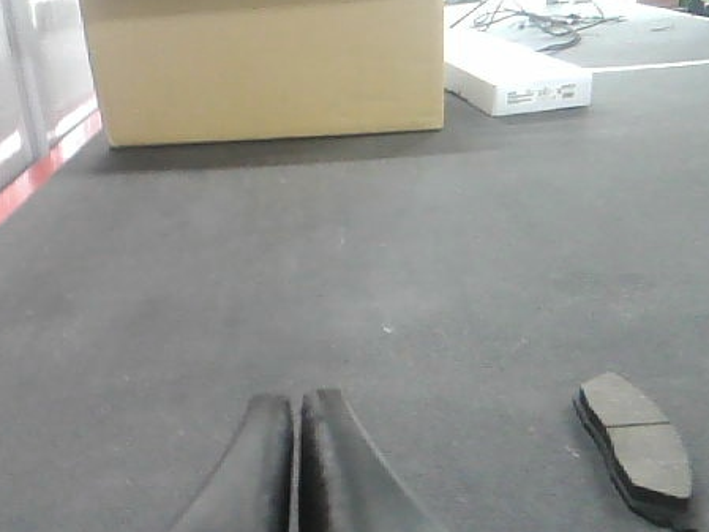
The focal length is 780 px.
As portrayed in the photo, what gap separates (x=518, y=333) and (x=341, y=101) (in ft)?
1.901

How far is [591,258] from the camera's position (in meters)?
0.633

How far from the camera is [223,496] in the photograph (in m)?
0.089

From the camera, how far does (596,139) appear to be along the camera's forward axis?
962 millimetres

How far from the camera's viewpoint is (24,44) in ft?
3.507

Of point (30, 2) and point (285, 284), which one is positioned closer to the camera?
point (285, 284)

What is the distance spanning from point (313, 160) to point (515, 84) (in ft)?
1.087

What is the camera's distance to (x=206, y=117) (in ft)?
3.381

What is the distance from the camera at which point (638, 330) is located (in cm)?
52.2

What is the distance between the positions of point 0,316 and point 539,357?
0.400 metres

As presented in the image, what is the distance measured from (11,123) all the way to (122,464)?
0.756m

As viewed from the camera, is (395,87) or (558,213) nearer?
(558,213)

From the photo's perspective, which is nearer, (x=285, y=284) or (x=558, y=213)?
(x=285, y=284)

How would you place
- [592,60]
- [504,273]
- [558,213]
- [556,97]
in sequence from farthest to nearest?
[592,60], [556,97], [558,213], [504,273]

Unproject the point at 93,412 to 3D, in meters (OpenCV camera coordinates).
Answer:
(-0.156, 0.088, 0.460)

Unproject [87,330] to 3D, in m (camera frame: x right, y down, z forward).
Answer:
(-0.196, 0.048, 0.560)

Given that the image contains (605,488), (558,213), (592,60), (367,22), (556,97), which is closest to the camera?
(605,488)

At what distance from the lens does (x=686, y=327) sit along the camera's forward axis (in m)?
0.525

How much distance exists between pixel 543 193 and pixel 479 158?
5.69 inches

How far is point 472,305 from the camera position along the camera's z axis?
22.25 inches

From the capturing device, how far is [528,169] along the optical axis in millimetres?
865

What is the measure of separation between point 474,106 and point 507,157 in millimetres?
273

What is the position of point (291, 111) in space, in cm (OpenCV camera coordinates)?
(-8.4, -20.7, 102.9)
